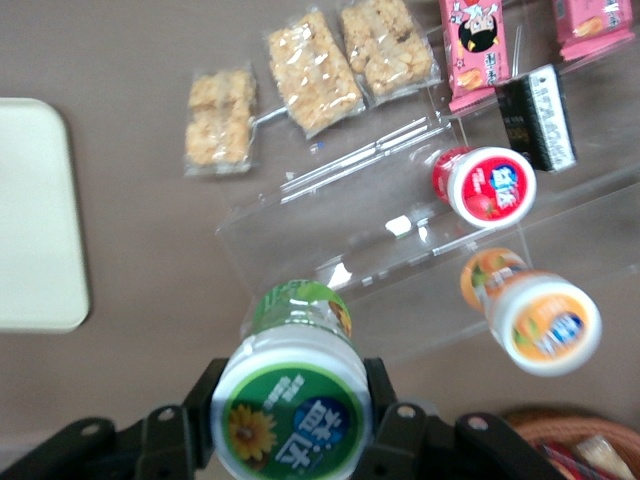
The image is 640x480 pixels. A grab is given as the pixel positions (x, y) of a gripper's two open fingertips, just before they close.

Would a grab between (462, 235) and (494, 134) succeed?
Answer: Yes

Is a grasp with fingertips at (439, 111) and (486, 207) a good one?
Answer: No

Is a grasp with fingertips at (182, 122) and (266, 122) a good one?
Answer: Yes

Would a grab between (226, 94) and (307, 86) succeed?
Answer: No

